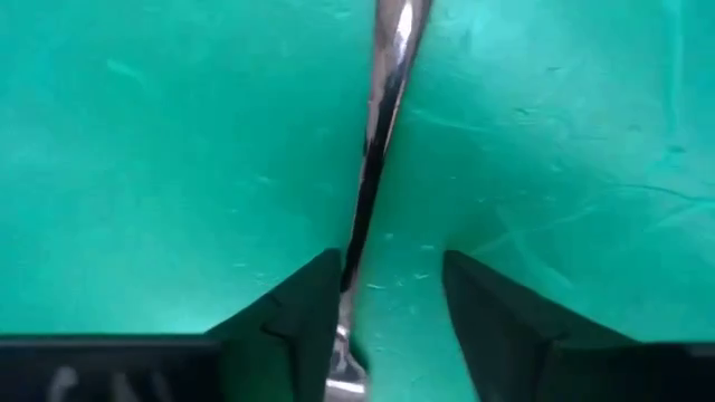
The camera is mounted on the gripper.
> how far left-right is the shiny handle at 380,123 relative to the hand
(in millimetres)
left: 5 mm
